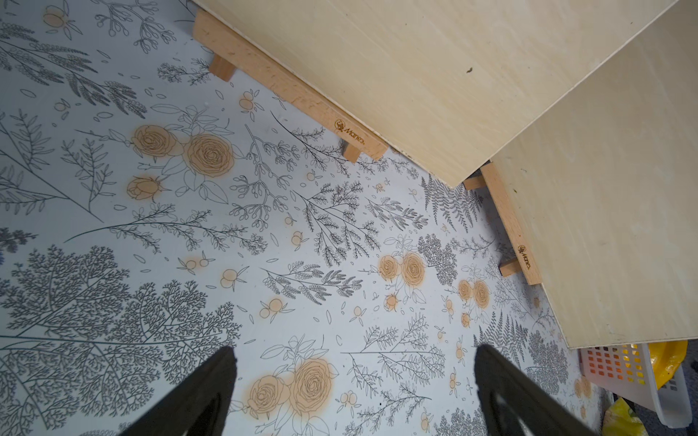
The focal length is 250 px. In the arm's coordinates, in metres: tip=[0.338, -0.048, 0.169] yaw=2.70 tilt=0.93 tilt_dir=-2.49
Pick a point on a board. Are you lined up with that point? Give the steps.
Board: at (600, 173)
Where the gripper would land if lowered vertically: (263, 325)
Error right in the image ~ 0.380 m
Error up in the image ~ 0.172 m
Image right, in the arm's axes = (cos(yaw), sin(yaw)) = (cos(2.70), sin(2.70)) = (-0.904, 0.427)
Image up, in the arm's axes = (-sin(yaw), cos(yaw)) = (-0.427, -0.904)
Move = error right * image right + error up * image up = 0.380 * (-0.904, 0.427) + 0.172 * (-0.427, -0.904) = (-0.417, 0.007) m
New position = tip + move = (0.338, -0.048) + (-0.417, 0.007) = (-0.079, -0.041) m
Distance to move = sqrt((-0.417)**2 + 0.007**2) = 0.417 m
Lined up (within 0.02 m)? 0.417 >= 0.02, so no
